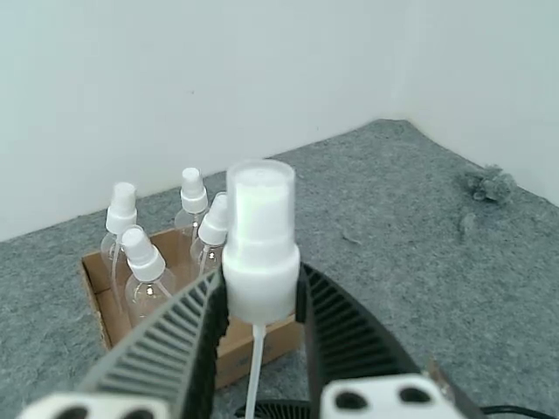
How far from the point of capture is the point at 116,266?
1.188ft

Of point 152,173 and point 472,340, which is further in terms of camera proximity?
point 152,173

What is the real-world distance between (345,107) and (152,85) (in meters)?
0.362

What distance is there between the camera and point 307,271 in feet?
0.415

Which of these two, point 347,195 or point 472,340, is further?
point 347,195

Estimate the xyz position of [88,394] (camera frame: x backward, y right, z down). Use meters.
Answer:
(-0.073, -0.035, 0.034)

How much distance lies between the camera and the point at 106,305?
393mm

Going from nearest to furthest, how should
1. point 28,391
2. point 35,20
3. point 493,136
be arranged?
point 28,391, point 35,20, point 493,136

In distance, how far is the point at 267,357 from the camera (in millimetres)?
353

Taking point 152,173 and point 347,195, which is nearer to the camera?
point 152,173

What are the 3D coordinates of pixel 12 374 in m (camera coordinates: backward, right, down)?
(-0.334, -0.226, 0.139)

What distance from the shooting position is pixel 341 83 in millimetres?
661

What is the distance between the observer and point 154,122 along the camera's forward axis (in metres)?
0.490

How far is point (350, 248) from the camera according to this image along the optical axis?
0.493 m

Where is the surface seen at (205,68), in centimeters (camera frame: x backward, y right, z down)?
(-49.1, -9.0, -17.7)

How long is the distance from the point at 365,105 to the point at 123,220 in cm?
54.8

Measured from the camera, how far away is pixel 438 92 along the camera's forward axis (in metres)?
0.701

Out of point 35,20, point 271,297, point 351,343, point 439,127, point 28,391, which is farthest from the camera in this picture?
point 439,127

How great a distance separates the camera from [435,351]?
1.267ft

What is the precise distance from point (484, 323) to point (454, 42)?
460mm

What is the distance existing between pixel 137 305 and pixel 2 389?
0.143 meters

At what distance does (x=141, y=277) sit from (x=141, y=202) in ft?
0.867

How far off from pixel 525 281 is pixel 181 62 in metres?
0.485
